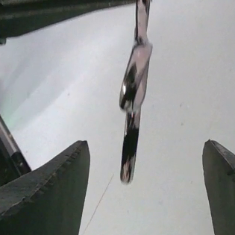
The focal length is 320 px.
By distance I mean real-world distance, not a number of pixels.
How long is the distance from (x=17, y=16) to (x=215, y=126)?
198 millimetres

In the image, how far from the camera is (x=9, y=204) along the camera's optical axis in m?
0.080

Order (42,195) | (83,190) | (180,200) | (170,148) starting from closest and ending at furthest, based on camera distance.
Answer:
(42,195) < (83,190) < (180,200) < (170,148)

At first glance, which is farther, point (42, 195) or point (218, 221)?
point (218, 221)

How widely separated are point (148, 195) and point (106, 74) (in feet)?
0.493

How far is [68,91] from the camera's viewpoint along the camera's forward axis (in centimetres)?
39.4

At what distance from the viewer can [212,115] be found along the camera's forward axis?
291 millimetres

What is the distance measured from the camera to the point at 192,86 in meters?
0.312

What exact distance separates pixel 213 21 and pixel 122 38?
4.24 inches

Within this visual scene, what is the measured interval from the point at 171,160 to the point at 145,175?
29mm

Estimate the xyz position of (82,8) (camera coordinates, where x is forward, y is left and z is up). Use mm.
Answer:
(154, 16, 52)

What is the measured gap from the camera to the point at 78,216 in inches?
5.07

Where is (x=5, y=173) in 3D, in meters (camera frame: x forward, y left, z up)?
(0.386, 0.129, -0.065)

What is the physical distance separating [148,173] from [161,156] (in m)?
0.020

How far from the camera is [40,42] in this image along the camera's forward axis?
0.453 meters

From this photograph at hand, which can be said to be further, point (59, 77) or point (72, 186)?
point (59, 77)

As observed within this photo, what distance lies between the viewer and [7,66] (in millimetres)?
470

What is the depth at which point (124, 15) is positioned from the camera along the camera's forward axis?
0.393 m

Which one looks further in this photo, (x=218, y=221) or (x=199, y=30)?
(x=199, y=30)

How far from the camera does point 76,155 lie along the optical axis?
12.3 centimetres

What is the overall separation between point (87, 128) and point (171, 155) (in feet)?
0.349

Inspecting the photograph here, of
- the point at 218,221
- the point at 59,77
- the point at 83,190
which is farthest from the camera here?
the point at 59,77

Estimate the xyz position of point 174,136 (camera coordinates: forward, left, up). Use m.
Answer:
(0.304, -0.055, -0.018)
